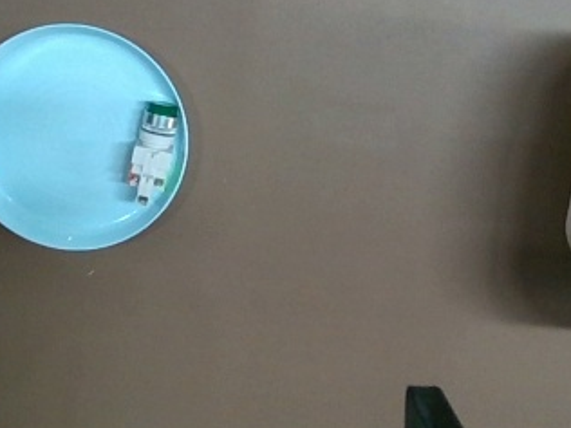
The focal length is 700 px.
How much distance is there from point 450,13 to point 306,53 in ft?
0.40

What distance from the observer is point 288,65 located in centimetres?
56.0

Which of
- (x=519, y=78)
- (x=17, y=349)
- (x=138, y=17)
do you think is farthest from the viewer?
(x=17, y=349)

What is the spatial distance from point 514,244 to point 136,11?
0.38 m

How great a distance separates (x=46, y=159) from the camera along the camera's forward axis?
564 millimetres

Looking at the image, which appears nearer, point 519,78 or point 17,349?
point 519,78

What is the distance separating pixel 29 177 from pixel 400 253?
0.32m

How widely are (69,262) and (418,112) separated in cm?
32.0

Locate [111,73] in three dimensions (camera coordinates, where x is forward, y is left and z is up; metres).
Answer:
(0.547, 0.140, 0.113)

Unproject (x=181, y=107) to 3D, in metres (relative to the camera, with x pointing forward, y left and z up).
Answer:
(0.544, 0.082, 0.084)

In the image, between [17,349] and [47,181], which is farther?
[17,349]

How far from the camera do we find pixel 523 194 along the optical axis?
23.93 inches

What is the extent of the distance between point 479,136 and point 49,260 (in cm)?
37.8

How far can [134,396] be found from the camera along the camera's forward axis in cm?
63.9

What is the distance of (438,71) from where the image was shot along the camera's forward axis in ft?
1.87

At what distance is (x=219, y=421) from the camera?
2.140 feet

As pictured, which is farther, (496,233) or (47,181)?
(496,233)

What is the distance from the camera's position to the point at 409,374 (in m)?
0.65

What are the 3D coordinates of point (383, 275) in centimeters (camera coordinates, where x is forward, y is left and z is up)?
(62.1, -8.4, -5.2)

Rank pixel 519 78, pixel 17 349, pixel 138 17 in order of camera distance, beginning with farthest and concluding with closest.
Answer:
pixel 17 349
pixel 519 78
pixel 138 17

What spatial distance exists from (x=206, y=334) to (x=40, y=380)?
0.506ft

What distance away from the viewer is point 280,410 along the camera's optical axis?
653 mm

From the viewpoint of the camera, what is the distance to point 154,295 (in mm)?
611
